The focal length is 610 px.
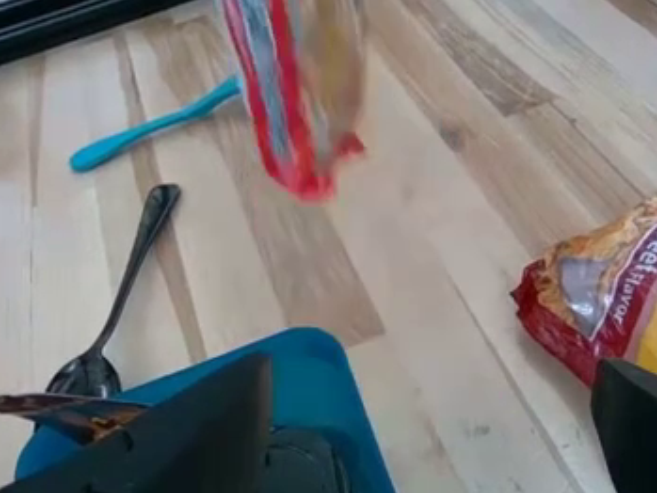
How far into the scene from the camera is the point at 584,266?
25.9 centimetres

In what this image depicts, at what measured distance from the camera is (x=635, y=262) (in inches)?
9.70

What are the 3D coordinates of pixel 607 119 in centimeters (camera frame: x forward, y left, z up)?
(37.5, -17.6, 8.0)

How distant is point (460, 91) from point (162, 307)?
9.54 inches

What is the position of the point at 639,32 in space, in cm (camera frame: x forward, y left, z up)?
(42.6, -22.2, 15.3)

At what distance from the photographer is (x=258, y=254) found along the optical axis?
360 millimetres

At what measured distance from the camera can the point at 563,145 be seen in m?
0.368

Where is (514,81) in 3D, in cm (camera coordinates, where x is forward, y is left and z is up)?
(41.7, -12.9, 11.3)

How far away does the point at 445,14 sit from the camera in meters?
0.486

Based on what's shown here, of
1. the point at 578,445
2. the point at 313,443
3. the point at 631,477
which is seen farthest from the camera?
the point at 578,445

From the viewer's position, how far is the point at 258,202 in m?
0.388

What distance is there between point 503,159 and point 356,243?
10.7 centimetres

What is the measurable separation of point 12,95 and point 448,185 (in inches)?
14.86

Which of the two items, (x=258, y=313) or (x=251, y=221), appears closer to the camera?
(x=258, y=313)

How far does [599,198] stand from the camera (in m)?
0.337

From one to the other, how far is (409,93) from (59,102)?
0.915 feet

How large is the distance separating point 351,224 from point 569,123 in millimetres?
155

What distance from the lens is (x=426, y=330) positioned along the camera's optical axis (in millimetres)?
304

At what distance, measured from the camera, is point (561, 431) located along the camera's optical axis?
0.257m

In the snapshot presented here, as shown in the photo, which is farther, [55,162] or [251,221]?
[55,162]

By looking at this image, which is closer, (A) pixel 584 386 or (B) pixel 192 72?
(A) pixel 584 386

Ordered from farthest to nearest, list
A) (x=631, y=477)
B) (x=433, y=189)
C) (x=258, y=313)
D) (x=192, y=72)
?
1. (x=192, y=72)
2. (x=433, y=189)
3. (x=258, y=313)
4. (x=631, y=477)

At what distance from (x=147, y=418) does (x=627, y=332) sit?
21.5cm
